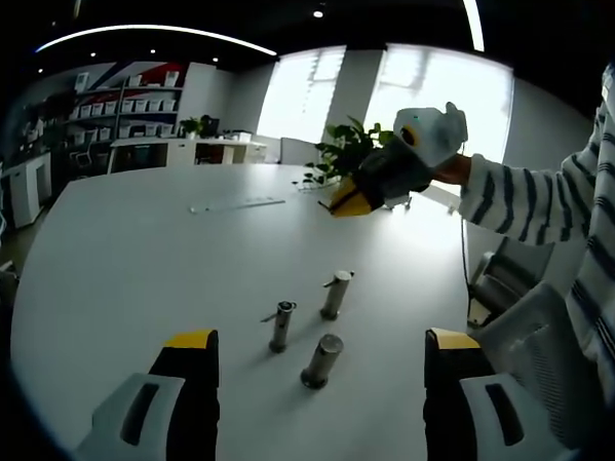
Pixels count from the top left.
Q: What's the distance from my viewpoint to the spot at x=176, y=149? Tell me briefly.
A: I'd estimate 2.22 m.
Q: If I'm looking through this camera, how far away is the spot at x=165, y=321? Tell me briefly.
A: It's 0.19 m away.
Q: Is the separation between the spot at x=250, y=71 and the camera under 9 m?
A: yes
Q: Which is the more faraway one, the spot at x=152, y=261 or the spot at x=435, y=193? Tell me briefly.
A: the spot at x=435, y=193
Q: Which sits closer to the camera, the spot at x=468, y=149 or the spot at x=346, y=196, in this frame? Tell me briefly.
A: The spot at x=346, y=196 is in front.
